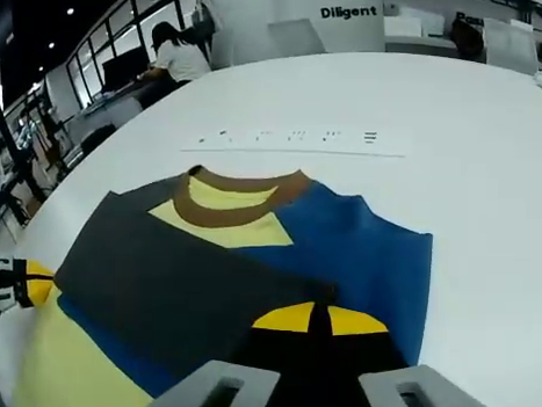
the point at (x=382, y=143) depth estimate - 23.2 cm.
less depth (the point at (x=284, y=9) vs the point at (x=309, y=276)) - The point at (x=309, y=276).
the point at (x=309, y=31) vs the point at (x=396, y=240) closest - The point at (x=396, y=240).
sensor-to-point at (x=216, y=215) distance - 20.4 cm.
